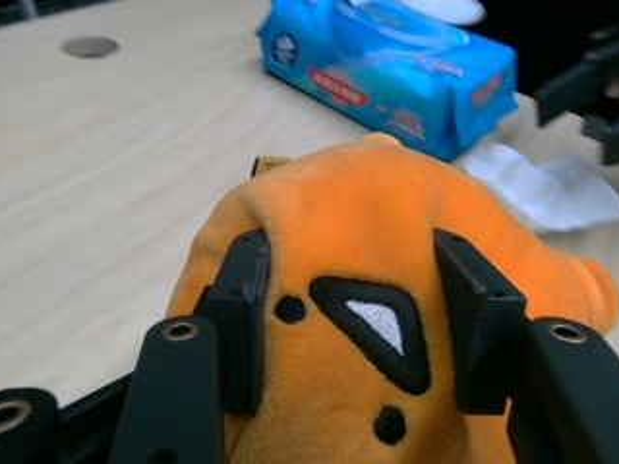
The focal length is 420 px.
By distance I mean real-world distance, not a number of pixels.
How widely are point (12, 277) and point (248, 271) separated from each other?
193 mm

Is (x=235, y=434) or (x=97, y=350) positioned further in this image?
(x=97, y=350)

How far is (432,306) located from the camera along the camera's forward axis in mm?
89

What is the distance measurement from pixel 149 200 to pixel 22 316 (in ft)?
0.312

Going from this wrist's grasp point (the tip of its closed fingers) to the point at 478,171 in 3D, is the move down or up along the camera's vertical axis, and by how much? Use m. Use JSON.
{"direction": "up", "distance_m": 0.045}

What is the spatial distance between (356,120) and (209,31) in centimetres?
21.2

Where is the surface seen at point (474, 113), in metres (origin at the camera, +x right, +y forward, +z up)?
(0.123, 0.312, 0.089)

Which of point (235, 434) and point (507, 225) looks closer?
point (235, 434)

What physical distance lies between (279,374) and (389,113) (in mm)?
277

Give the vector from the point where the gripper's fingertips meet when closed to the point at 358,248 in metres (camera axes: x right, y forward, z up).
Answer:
(0.001, -0.020, 0.004)

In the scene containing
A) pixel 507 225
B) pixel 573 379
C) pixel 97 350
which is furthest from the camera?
pixel 97 350

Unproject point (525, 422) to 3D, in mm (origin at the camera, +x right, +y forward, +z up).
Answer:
(37, 72, -33)

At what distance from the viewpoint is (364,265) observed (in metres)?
0.092

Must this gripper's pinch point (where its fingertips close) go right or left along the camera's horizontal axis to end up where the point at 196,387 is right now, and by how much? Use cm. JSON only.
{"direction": "left", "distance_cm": 2.5}

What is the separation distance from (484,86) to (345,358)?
0.291 m

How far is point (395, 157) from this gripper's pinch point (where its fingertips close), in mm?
32

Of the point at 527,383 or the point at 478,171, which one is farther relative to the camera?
the point at 478,171

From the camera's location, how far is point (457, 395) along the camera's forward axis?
0.268 feet

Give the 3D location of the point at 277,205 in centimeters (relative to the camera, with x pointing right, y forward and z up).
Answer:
(-0.7, 9.6, 0.6)

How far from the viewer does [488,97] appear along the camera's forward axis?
0.322m

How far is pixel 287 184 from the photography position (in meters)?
0.101

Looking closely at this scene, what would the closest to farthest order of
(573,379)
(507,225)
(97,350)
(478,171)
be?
(573,379)
(507,225)
(97,350)
(478,171)

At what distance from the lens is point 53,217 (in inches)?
9.56

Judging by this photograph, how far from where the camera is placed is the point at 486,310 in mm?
73

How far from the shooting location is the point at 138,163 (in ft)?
0.935

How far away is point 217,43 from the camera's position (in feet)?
1.395

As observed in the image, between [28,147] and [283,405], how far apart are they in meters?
0.289
